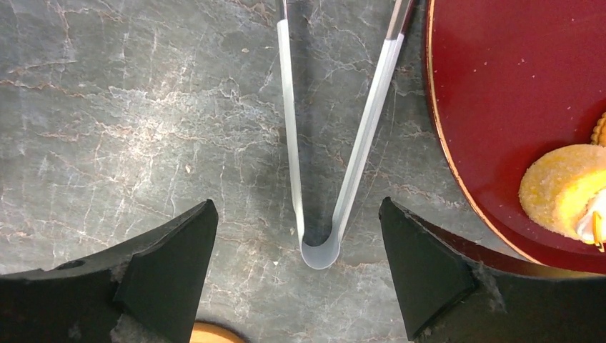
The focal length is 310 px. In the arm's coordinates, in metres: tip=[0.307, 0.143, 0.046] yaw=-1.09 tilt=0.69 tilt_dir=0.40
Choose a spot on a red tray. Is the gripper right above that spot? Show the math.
Red tray: at (516, 51)
Where the gripper would land: (294, 187)
Error right in the image ~ 0.124 m
Error up in the image ~ 0.080 m
Image right, in the arm's axes = (cos(yaw), sin(yaw)) = (cos(-1.09), sin(-1.09)) = (0.462, -0.887)
Image up, in the arm's axes = (-sin(yaw), cos(yaw)) = (0.887, 0.462)
Move = error right * image right + error up * image up = 0.124 * (0.462, -0.887) + 0.080 * (0.887, 0.462) = (0.128, -0.073) m
Target = tip + move = (0.307, 0.143) + (0.128, -0.073) = (0.435, 0.070) m
Distance to move = sqrt(0.128**2 + (-0.073)**2) = 0.147 m
Lined up (within 0.02 m)? 0.147 >= 0.02, so no
